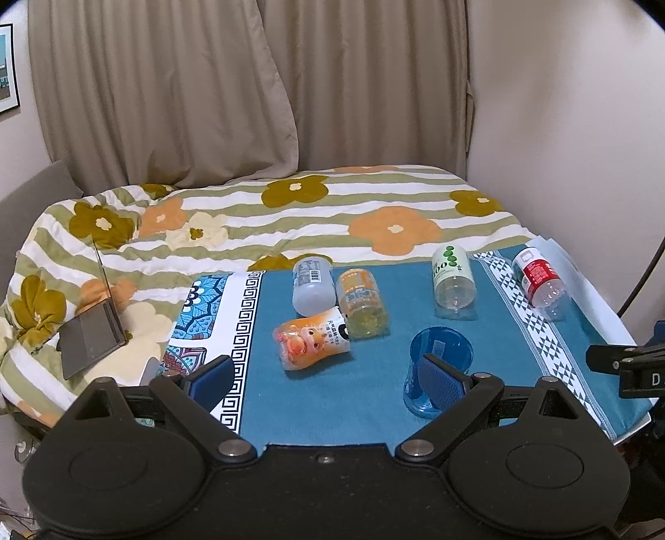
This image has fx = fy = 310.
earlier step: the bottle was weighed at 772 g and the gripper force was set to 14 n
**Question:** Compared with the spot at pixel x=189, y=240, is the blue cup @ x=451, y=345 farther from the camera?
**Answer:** no

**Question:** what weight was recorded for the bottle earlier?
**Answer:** the bottle was recorded at 772 g.

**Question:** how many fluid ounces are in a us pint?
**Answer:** 16 fluid ounces

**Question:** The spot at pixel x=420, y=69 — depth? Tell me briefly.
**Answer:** Approximately 113.6 centimetres.

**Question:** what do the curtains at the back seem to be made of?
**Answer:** they seem to be made of fabric.

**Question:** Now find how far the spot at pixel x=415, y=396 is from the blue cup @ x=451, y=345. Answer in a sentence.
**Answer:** My estimate is 7.0 centimetres.

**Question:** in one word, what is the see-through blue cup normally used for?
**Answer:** drinking

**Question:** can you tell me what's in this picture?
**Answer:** a black two-armed gripper is in front of a table with a blue cloth holding several bottles, an orange package and a blue cup, with a flowery striped bed and beige curtains behind it.

